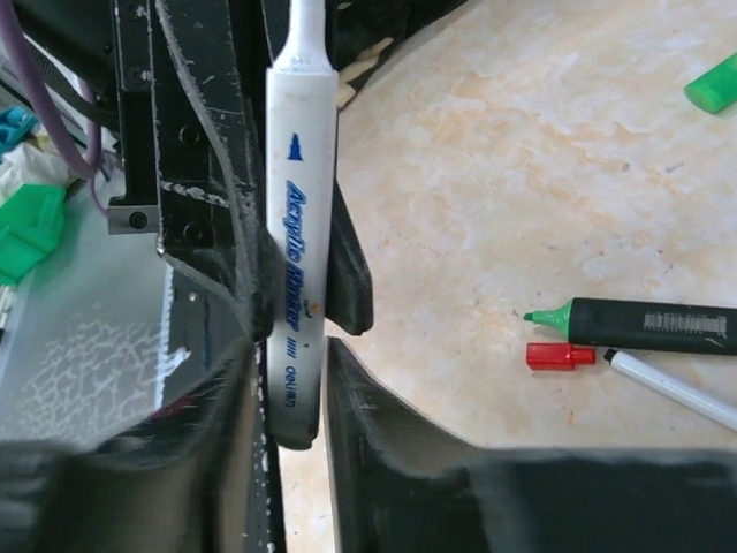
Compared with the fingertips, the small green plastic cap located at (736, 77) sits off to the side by 257 mm to the right.
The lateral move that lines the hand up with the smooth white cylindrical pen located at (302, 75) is 4 mm to the right.
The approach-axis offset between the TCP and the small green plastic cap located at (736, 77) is 195 mm.
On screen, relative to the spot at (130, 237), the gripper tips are lower.
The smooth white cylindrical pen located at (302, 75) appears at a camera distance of 83 mm.
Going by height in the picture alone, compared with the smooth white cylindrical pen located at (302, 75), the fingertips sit lower.
